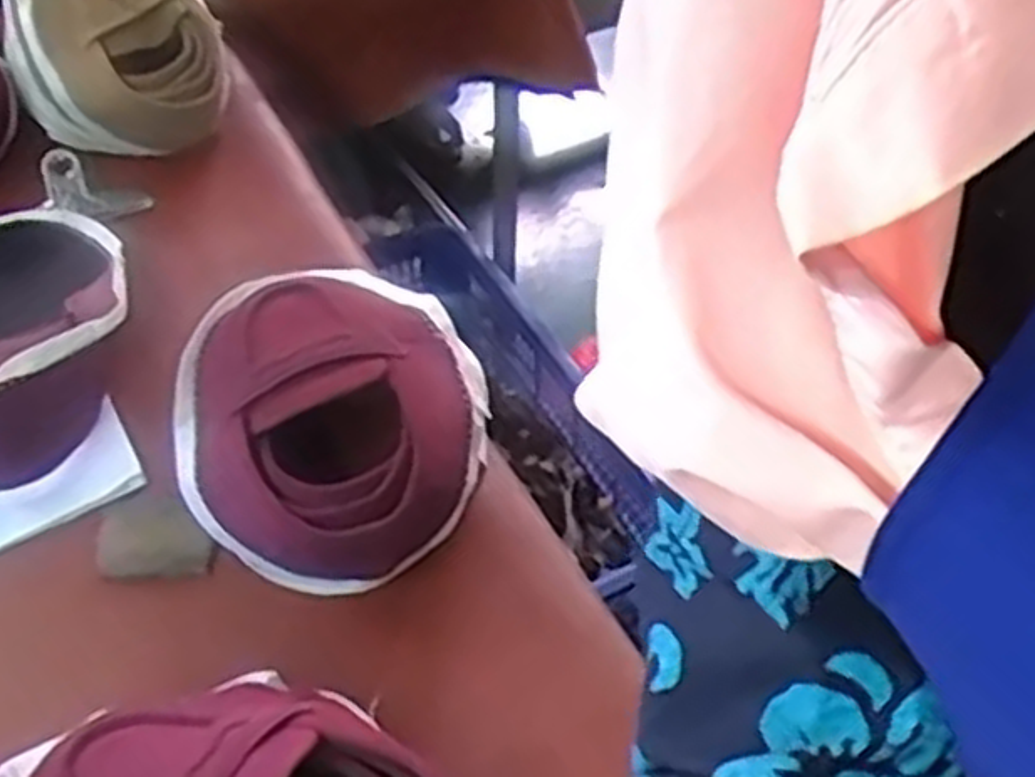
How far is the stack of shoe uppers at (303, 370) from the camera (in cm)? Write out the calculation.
Endpoints: (331, 269), (331, 597)
Real size ~ 19.8 cm
Apparent size = 597 - 269 = 328 px
Focal length ~ 1140 px
Distance from the camera = focal length * real size / apparent size = 1140 * 19.8 / 328 = 68.8 cm
